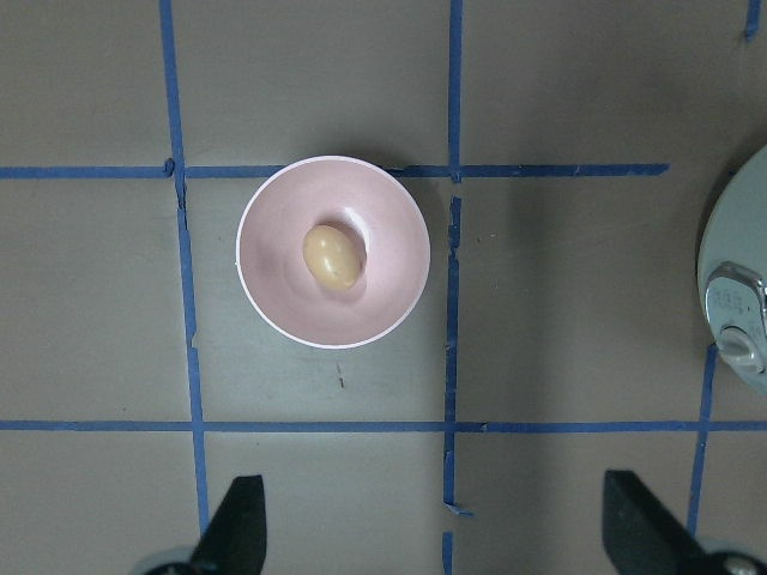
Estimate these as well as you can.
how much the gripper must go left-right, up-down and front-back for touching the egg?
left: 6.0 cm / up: 4.9 cm / forward: 30.3 cm
